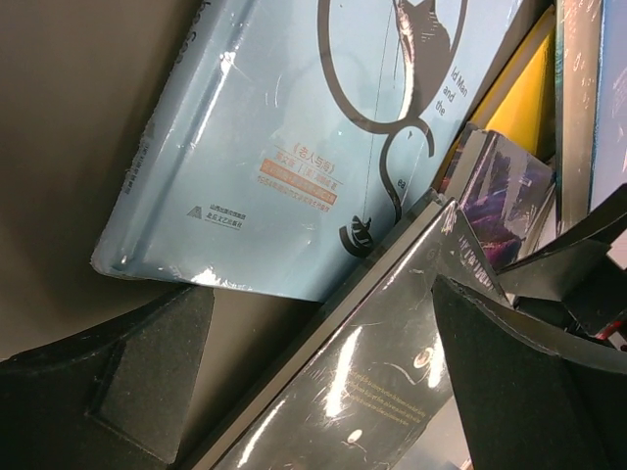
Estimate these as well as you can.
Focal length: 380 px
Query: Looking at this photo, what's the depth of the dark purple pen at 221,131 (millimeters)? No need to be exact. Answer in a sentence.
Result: The camera can't see the dark purple pen from here.
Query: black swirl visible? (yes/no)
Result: Yes.
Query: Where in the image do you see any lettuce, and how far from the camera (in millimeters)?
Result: I can't see the lettuce here.
